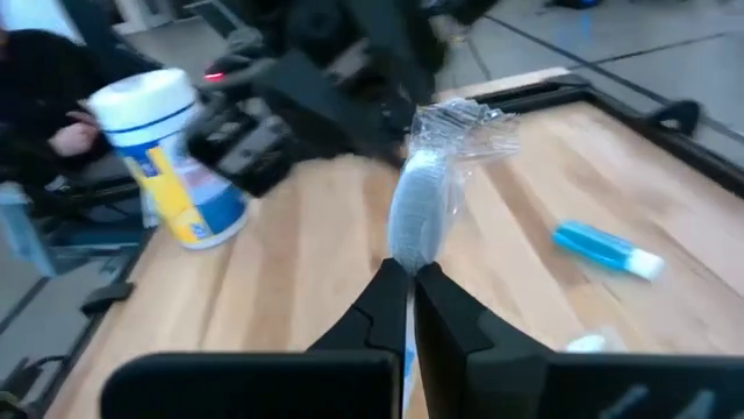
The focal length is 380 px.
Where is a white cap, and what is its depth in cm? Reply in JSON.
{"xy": [644, 265], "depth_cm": 33.7}
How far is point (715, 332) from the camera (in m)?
0.29
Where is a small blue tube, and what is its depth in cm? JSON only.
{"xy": [600, 246], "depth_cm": 36.3}
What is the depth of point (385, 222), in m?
0.48
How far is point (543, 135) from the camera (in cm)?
58.2
